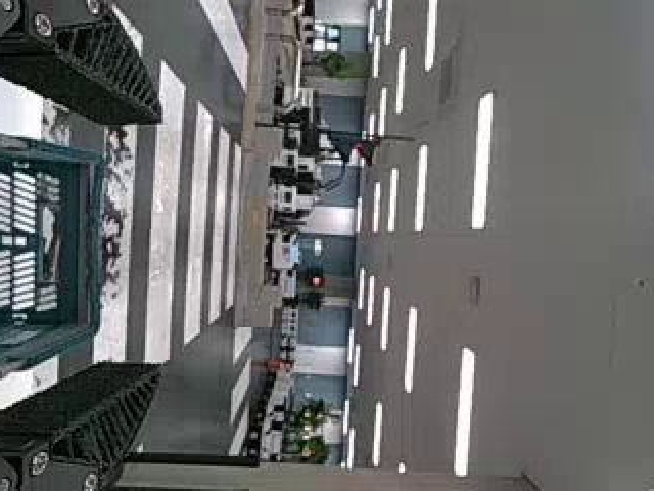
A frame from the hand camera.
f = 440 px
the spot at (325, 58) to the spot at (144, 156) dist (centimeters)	1256
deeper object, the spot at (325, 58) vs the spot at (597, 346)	spot at (325, 58)
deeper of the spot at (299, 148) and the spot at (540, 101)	spot at (299, 148)
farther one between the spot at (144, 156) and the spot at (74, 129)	spot at (144, 156)
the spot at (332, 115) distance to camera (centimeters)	1428
